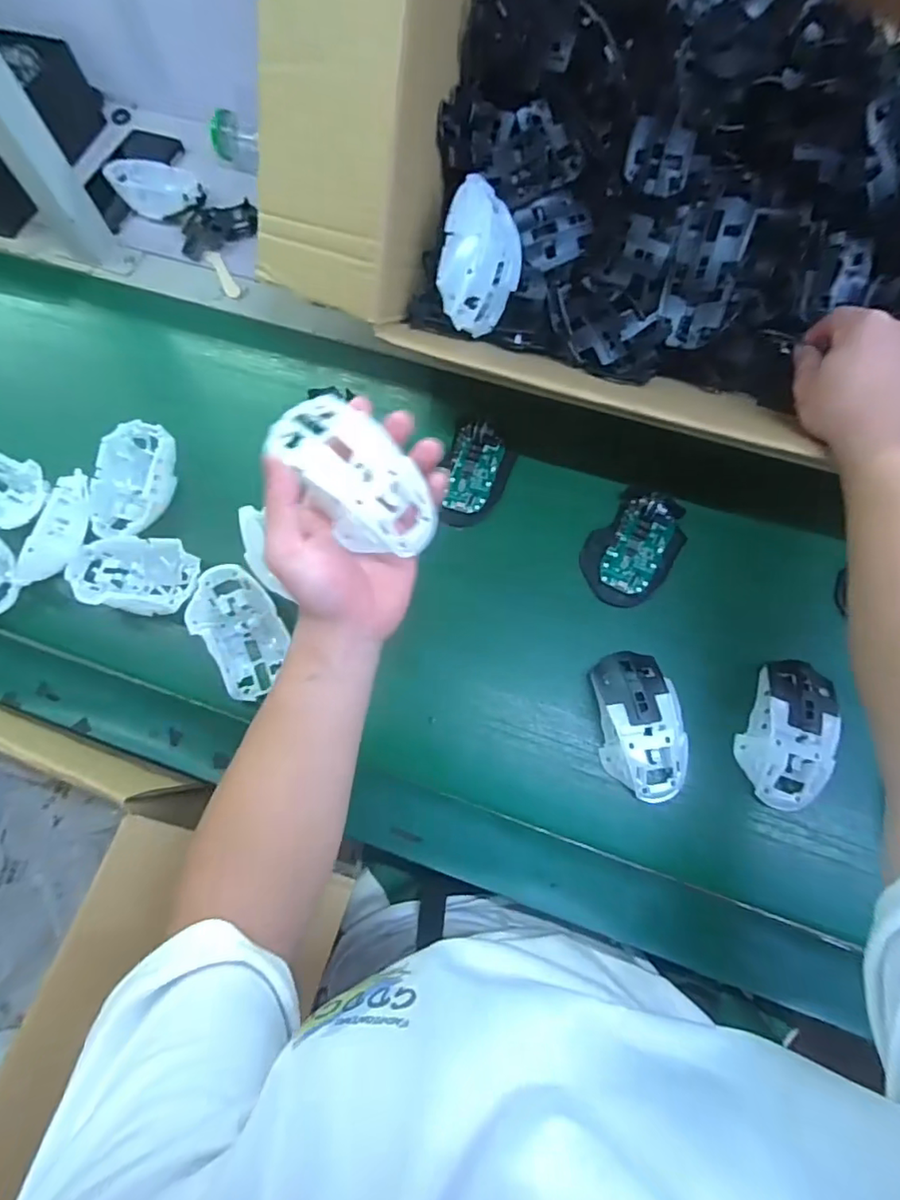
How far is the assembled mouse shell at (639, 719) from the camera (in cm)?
45.2
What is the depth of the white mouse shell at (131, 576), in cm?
51.0
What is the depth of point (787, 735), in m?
0.427
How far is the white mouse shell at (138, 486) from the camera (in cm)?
53.4
